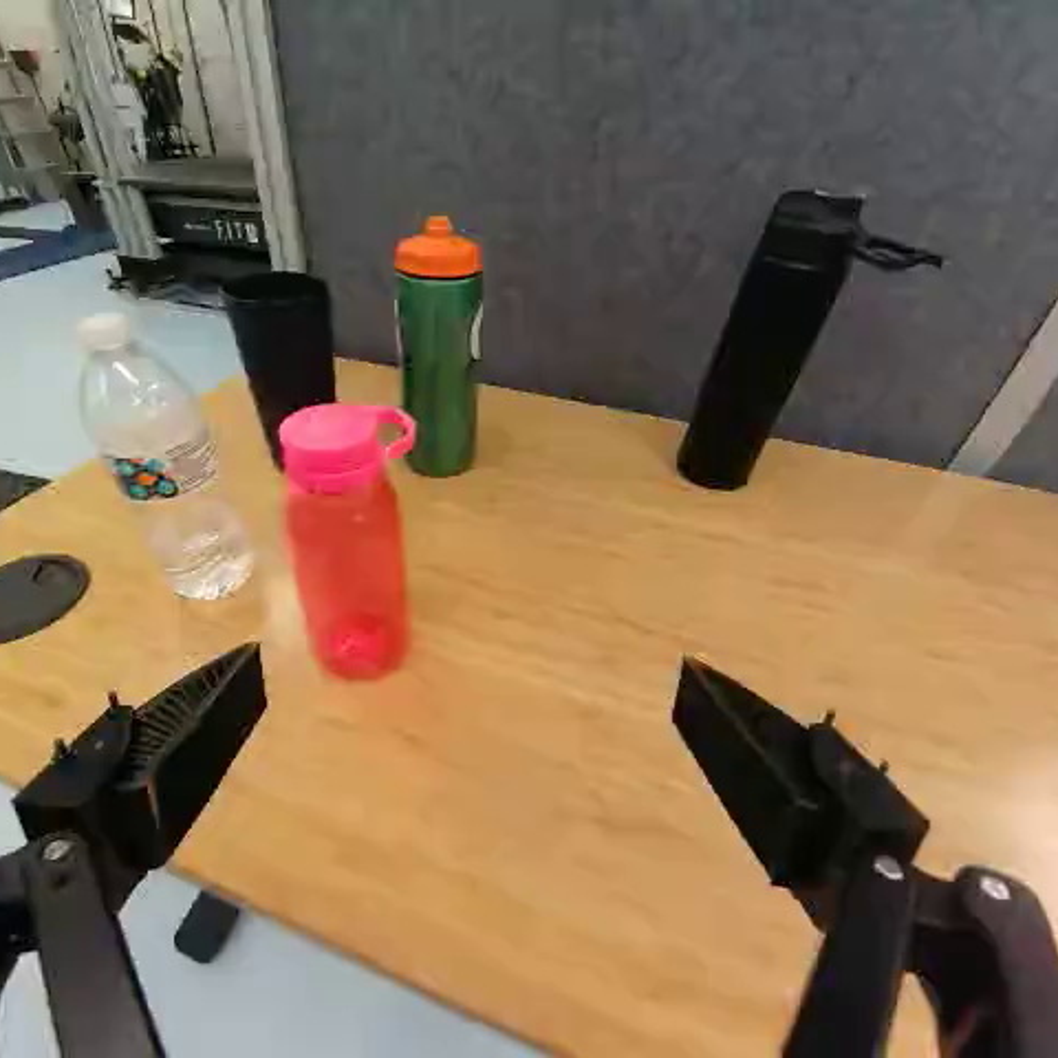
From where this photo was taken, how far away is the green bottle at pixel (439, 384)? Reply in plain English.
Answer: 47.1 cm from the camera.
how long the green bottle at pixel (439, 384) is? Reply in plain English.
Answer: 22.2 cm, roughly.
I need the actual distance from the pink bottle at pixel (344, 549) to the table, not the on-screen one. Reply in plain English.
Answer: About 20.7 cm.
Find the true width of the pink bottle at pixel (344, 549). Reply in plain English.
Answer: Best guess: 6.2 cm.
